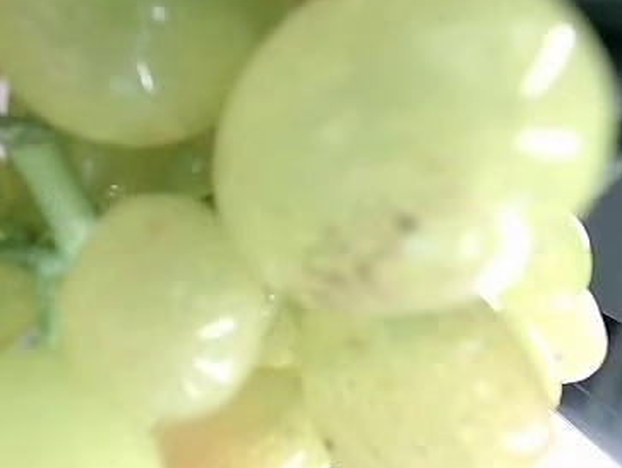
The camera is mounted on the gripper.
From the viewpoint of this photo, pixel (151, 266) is 67 mm away.
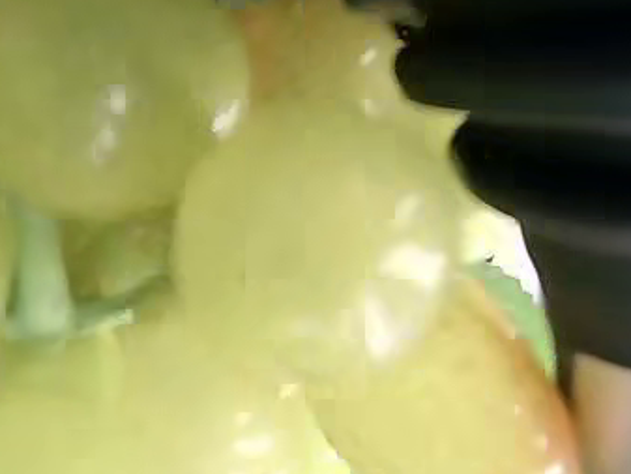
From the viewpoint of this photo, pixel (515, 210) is 85 mm away.
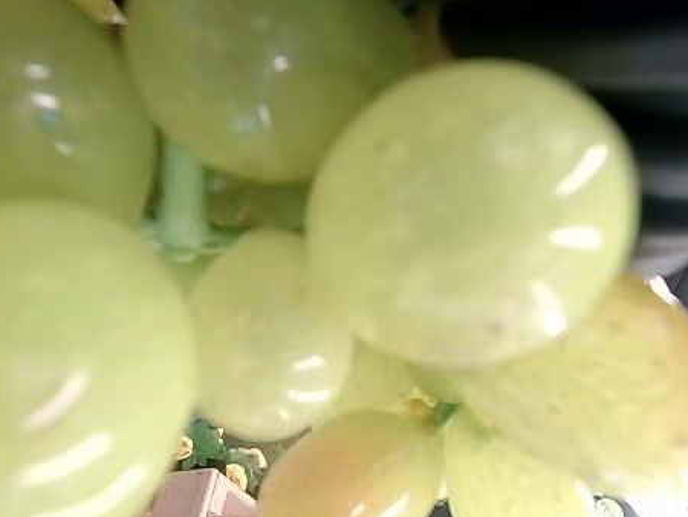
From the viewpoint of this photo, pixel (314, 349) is 70 mm away.
